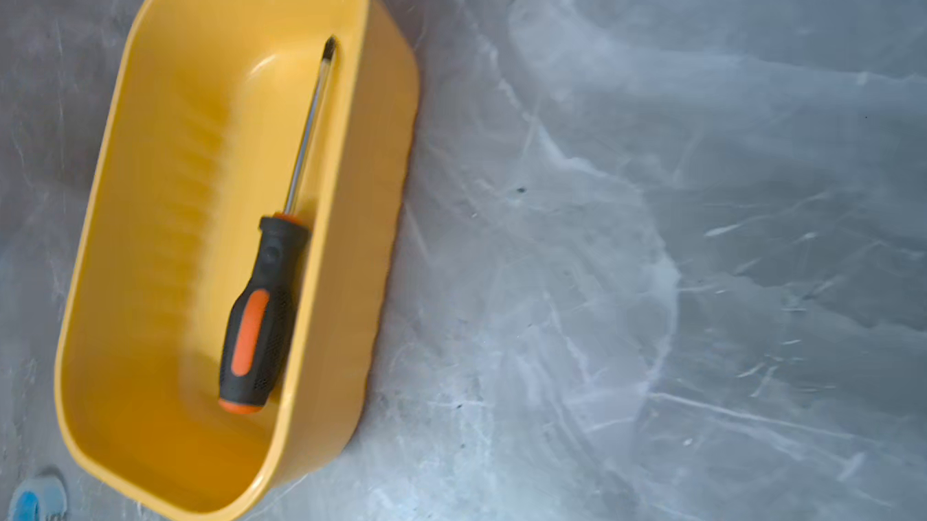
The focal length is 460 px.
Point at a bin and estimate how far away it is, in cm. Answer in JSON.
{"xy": [165, 215], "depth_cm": 27.1}
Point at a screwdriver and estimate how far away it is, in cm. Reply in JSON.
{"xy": [269, 267], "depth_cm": 24.1}
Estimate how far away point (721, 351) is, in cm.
17.4
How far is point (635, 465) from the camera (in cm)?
18.1
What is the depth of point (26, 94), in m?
0.436
